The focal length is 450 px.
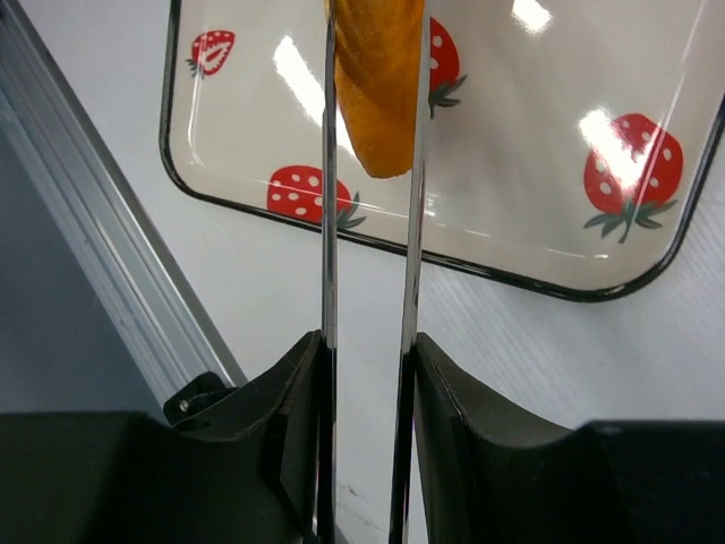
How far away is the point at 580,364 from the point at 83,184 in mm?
438

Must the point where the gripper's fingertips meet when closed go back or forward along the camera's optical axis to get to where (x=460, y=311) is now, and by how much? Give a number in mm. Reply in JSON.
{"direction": "forward", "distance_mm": 133}

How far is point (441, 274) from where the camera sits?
284 mm

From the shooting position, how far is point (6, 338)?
48.9 centimetres

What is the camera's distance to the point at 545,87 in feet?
0.800

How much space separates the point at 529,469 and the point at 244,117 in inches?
13.01

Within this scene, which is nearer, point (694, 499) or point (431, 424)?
point (694, 499)

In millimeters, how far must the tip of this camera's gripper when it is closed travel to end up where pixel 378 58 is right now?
117

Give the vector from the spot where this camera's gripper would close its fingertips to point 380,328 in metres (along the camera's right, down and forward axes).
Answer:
(0.007, 0.016, 0.157)

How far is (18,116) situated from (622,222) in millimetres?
533

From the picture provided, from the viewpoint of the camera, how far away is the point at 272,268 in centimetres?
33.7

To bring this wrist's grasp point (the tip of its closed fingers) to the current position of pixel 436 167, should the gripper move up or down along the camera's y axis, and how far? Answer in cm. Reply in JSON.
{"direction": "up", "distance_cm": 8.7}

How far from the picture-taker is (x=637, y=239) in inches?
9.13

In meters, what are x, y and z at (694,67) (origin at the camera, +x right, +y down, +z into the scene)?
(0.158, -0.103, 0.214)

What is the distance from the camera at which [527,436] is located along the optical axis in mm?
69

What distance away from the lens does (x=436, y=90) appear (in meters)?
0.268

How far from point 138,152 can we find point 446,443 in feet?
1.262

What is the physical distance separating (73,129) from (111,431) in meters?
0.473

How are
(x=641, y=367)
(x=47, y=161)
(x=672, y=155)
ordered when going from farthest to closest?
1. (x=47, y=161)
2. (x=641, y=367)
3. (x=672, y=155)

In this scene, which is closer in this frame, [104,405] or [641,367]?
[641,367]

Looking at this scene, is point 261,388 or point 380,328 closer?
point 261,388

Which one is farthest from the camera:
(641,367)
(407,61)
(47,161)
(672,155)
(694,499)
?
(47,161)

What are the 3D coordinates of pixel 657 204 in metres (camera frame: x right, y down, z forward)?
(0.147, -0.038, 0.226)

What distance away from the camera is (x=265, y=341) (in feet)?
1.147

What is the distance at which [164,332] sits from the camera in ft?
1.281

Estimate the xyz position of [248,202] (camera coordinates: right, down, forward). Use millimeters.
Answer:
(-90, -56, 327)

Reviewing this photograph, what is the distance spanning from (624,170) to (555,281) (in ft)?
0.224
